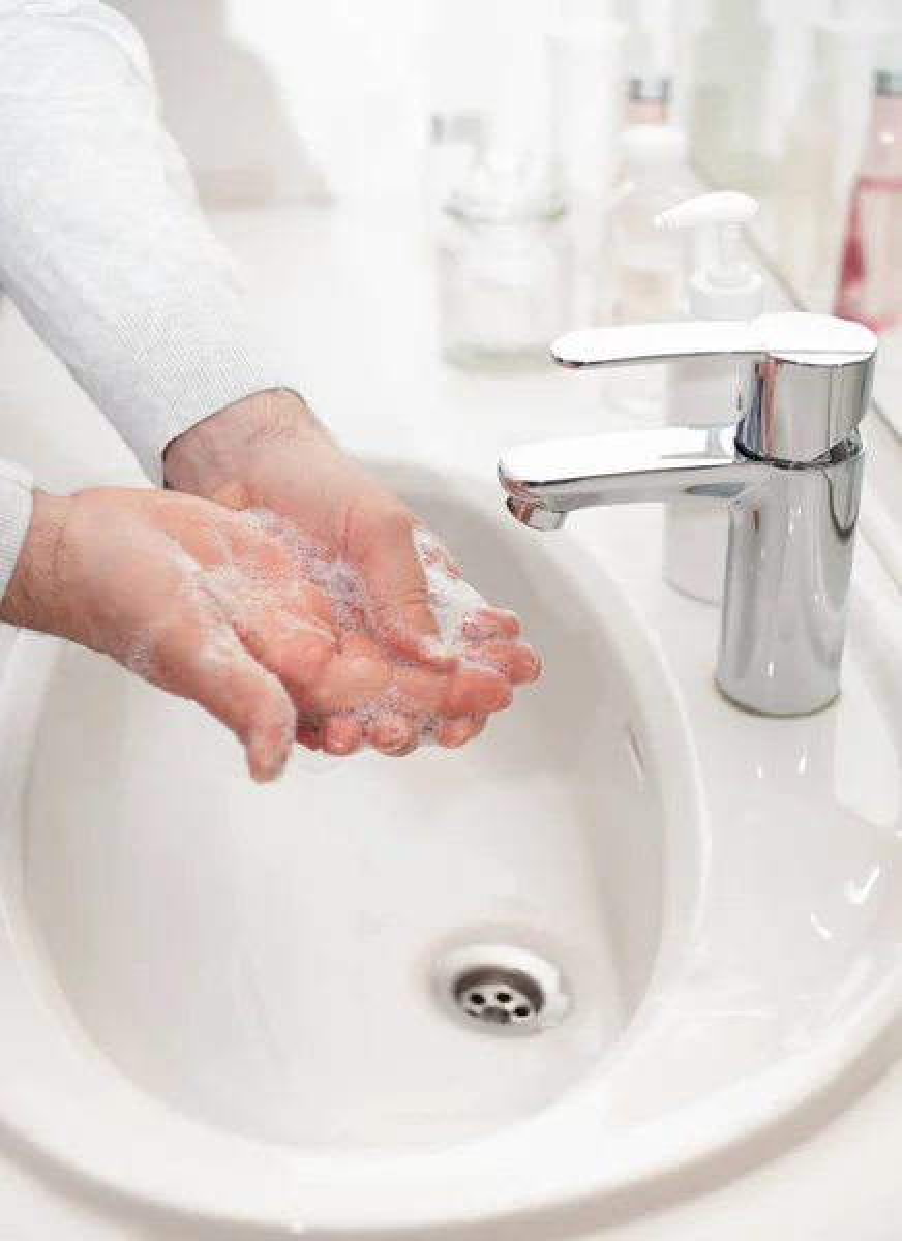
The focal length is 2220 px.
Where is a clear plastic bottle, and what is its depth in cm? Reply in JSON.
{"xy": [644, 255], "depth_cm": 127.3}
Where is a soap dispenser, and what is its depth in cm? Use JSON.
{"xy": [706, 383], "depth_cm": 97.0}
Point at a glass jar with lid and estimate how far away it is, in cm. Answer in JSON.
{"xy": [503, 267], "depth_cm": 129.9}
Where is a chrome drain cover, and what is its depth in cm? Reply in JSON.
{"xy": [501, 989], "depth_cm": 102.0}
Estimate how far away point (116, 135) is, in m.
1.112
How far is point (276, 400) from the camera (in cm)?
104.8
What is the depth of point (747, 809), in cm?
90.3
